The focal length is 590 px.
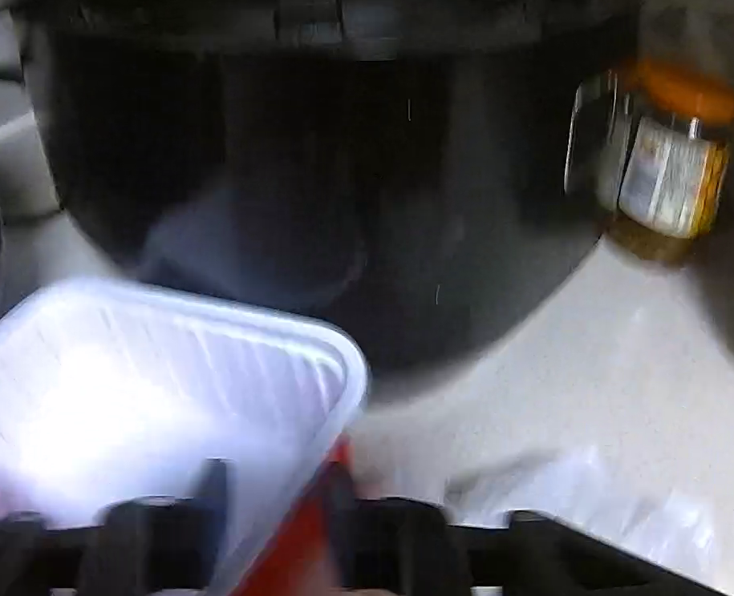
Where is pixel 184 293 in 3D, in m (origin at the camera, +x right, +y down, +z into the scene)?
(-0.079, -0.002, 0.252)

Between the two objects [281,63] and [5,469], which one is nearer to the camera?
[281,63]

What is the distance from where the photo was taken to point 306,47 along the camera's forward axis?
0.538ft

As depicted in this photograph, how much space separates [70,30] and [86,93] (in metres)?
0.029

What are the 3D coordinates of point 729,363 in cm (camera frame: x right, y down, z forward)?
(21.2, 3.3, 30.0)

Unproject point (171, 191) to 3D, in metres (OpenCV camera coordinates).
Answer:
(-0.075, -0.042, 0.220)

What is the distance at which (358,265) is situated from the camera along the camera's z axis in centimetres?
21.1

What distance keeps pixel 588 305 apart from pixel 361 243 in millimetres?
186

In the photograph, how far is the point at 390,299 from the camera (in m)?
0.220

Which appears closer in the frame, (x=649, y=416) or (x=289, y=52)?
(x=289, y=52)

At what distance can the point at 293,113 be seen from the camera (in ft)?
0.590

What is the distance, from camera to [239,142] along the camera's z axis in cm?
19.2

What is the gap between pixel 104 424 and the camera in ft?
0.853

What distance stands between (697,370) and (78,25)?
34.7 centimetres

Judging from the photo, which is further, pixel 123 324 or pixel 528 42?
pixel 123 324

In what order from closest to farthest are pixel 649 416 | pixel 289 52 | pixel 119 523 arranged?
pixel 119 523, pixel 289 52, pixel 649 416

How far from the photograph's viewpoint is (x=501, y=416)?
27.4 centimetres

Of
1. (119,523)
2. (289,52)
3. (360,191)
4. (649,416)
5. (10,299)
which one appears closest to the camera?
(119,523)

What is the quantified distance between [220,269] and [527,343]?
168 millimetres

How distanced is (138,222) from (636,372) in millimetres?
259

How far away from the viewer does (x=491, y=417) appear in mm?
274

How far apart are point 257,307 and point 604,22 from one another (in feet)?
0.590

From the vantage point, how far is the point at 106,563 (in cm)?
6.7
